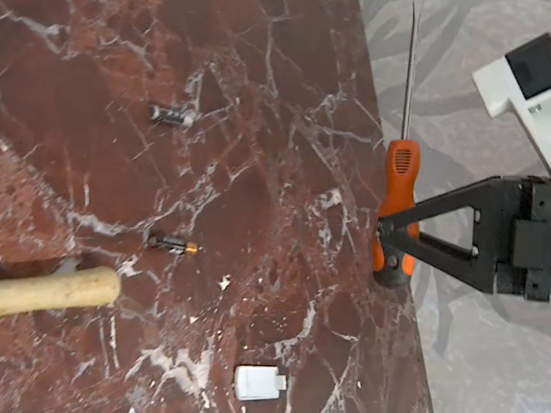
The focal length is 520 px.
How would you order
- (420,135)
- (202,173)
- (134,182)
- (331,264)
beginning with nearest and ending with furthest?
(134,182)
(202,173)
(331,264)
(420,135)

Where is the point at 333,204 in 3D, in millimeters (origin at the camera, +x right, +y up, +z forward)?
(59, 0, 629)

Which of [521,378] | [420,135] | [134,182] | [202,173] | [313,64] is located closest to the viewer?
[134,182]

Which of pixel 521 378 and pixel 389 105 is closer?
pixel 521 378

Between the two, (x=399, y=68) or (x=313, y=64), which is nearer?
(x=313, y=64)

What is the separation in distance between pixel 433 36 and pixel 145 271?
2.053 feet

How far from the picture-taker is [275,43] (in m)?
0.580

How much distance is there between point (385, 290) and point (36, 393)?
0.506m

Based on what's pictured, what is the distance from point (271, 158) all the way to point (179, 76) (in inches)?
5.32

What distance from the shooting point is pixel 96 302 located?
0.999 ft

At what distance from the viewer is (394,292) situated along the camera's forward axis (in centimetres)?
72.4

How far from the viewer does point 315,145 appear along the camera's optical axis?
0.618 meters

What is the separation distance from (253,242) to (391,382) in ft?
0.979

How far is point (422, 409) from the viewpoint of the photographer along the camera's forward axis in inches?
28.89

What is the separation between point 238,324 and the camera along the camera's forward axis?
441mm

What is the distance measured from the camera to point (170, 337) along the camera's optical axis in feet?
1.221

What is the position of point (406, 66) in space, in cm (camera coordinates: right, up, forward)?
(18.3, 19.2, 85.6)

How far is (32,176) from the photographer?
0.299 metres

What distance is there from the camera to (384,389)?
0.651 metres

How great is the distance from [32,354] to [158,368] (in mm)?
101

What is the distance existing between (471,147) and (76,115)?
0.620 metres

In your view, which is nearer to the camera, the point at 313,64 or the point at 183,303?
the point at 183,303

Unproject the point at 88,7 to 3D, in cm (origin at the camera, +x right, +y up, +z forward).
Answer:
(-13.5, 13.3, 36.5)
